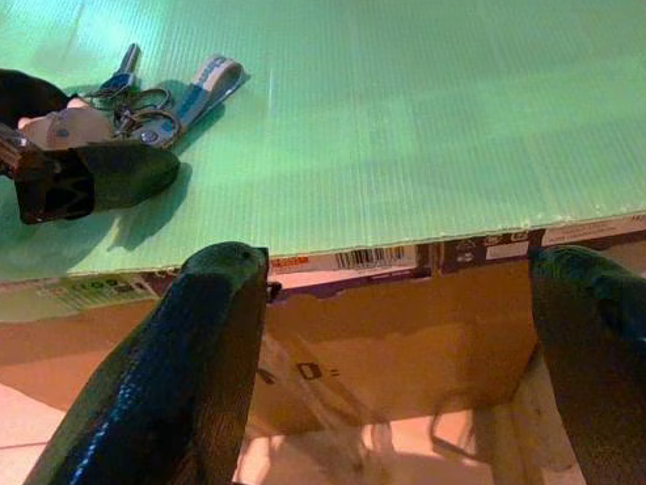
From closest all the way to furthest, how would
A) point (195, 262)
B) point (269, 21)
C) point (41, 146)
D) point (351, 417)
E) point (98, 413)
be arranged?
point (98, 413), point (195, 262), point (41, 146), point (269, 21), point (351, 417)

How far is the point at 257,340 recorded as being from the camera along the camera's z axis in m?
0.10

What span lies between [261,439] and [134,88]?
1.847 feet

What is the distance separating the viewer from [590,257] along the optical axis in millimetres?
84

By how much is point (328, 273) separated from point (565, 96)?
0.12m

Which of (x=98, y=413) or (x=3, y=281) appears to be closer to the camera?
(x=98, y=413)

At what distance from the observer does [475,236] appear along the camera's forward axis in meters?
0.20

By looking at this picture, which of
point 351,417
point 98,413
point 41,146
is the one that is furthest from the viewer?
point 351,417

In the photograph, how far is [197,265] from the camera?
8.5 centimetres

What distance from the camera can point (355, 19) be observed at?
0.26 m

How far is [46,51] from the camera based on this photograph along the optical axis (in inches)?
11.36

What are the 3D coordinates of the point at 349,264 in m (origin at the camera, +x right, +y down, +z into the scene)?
(0.011, 0.009, 0.221)

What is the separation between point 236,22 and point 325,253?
0.468ft

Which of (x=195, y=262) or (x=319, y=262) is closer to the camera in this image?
(x=195, y=262)

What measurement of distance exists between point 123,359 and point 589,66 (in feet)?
0.73

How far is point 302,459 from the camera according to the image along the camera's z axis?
707 mm

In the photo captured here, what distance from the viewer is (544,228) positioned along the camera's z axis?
196 mm

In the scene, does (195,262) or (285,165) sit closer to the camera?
(195,262)

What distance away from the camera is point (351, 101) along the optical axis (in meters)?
0.23

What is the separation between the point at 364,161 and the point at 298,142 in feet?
0.10

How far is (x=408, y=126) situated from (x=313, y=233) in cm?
6.1

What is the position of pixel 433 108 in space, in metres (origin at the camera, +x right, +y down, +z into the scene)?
(0.047, -0.058, 0.222)

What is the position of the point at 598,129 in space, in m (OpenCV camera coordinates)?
(0.110, -0.045, 0.202)
